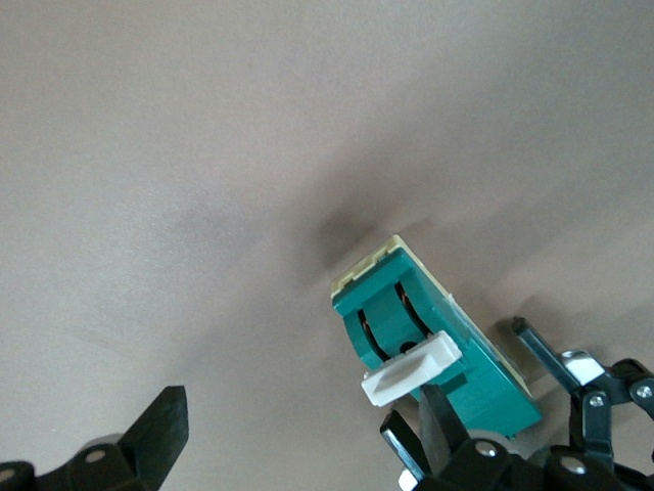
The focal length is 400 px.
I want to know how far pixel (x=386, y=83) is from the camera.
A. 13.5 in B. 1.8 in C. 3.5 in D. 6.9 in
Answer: D
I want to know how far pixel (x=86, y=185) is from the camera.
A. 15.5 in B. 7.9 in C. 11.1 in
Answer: B
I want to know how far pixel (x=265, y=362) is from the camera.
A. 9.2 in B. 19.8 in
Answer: A
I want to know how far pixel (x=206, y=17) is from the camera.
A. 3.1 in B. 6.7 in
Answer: B
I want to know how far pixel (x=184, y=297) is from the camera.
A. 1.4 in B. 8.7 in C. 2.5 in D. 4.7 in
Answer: B
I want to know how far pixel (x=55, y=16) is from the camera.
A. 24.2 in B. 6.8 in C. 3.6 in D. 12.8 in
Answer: B
